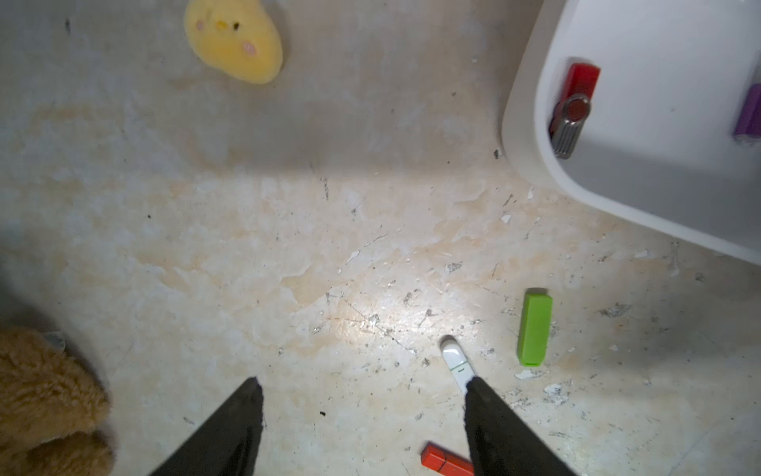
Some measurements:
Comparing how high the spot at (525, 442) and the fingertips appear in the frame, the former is lower.
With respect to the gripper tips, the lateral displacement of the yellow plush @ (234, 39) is 86 millimetres left.
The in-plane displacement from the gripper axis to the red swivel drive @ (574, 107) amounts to 135 millimetres right and 81 millimetres up.
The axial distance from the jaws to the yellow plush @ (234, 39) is 139 millimetres.
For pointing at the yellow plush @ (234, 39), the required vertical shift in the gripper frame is up.
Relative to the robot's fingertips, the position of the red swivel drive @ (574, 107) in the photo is higher.
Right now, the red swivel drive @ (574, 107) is 205 millimetres from the gripper tips.
